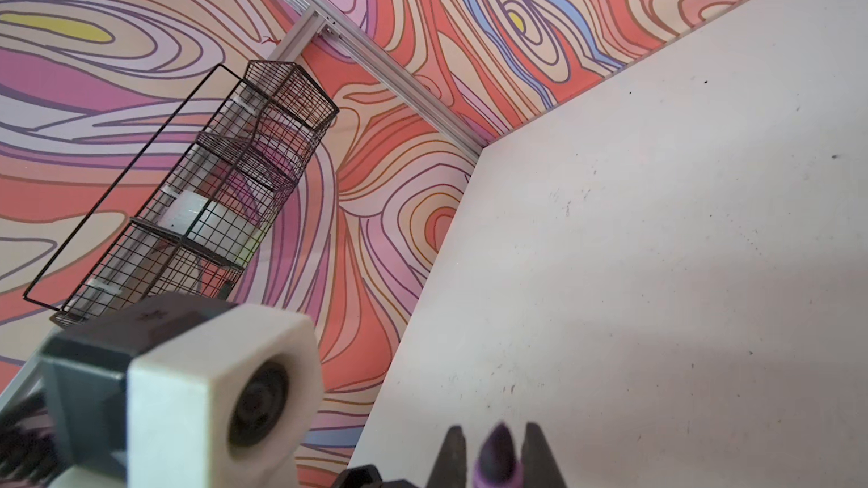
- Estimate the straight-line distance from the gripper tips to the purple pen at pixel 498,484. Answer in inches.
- 0.9 inches.
